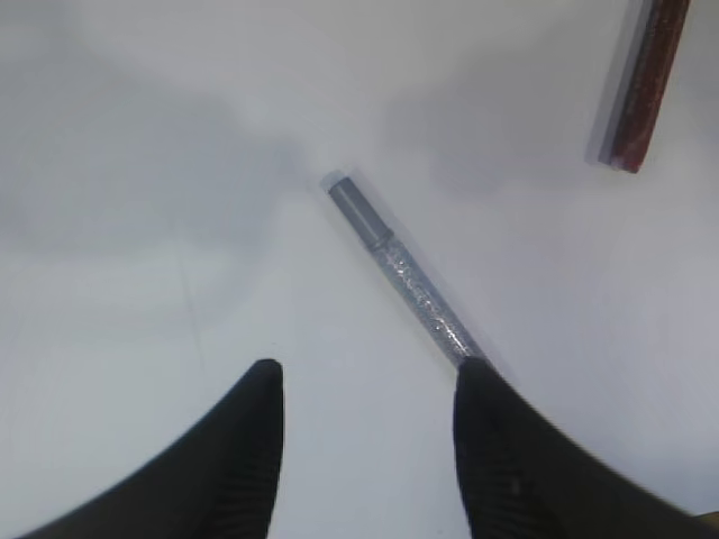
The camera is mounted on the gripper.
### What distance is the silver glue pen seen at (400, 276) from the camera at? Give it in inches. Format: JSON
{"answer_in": 9}

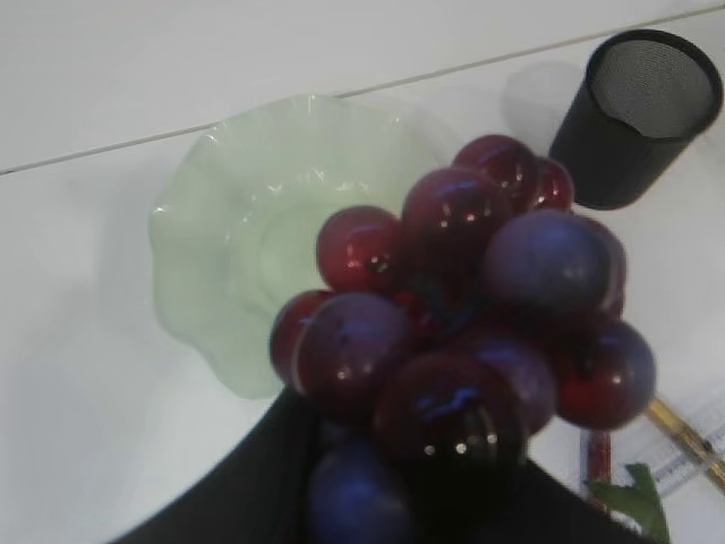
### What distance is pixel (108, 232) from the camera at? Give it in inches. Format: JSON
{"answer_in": 17}

